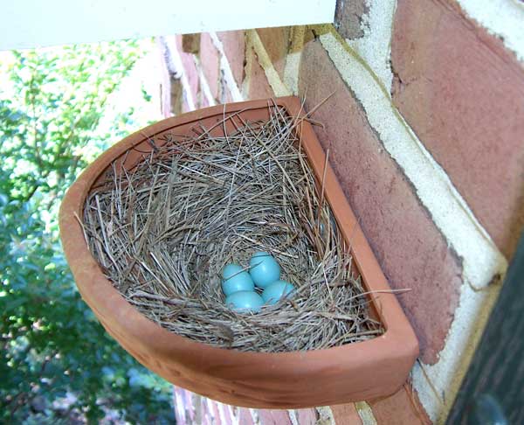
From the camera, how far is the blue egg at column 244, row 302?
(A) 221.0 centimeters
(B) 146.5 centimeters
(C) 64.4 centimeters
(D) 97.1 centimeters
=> C
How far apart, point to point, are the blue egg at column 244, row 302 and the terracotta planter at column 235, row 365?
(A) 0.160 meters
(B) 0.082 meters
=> A
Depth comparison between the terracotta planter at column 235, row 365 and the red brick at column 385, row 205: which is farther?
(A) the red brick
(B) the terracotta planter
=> A
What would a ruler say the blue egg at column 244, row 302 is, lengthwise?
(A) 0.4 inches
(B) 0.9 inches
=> B
